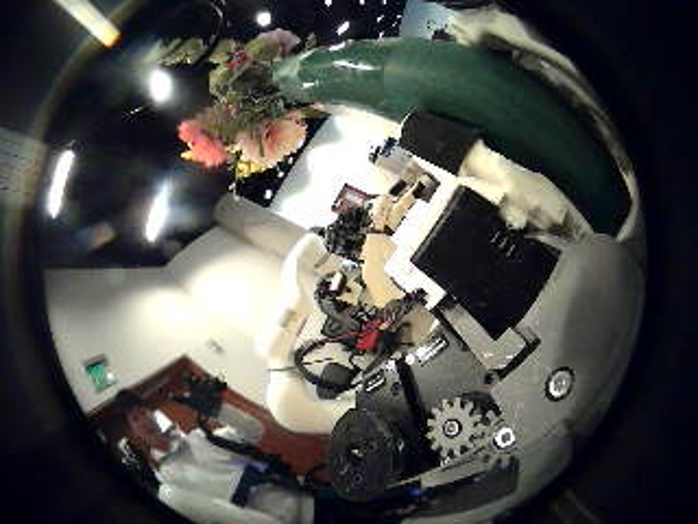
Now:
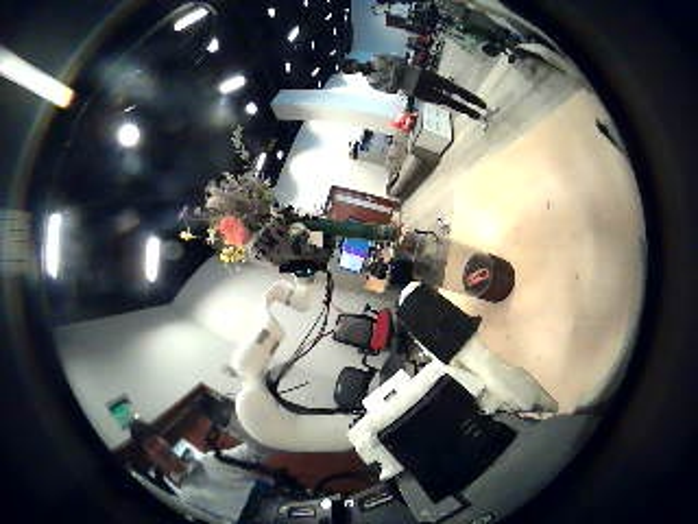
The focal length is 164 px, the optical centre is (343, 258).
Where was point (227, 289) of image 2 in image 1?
[226, 264]
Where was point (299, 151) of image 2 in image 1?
[318, 144]
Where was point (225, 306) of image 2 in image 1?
[221, 281]
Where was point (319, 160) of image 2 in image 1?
[337, 159]
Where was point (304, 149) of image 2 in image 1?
[323, 142]
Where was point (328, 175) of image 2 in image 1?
[344, 176]
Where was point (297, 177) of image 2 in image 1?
[312, 170]
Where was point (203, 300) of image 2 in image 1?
[201, 270]
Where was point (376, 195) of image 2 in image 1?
hidden
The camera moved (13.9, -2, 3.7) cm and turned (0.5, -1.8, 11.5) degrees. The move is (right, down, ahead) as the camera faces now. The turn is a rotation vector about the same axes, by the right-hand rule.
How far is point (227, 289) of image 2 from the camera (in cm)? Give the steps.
Same point in image 1: (226, 264)
Lens distortion: too large to triangulate
Depth ≈ 237.9 cm
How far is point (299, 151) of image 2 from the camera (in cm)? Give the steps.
Same point in image 1: (318, 144)
Lens distortion: too large to triangulate
Depth ≈ 430.7 cm
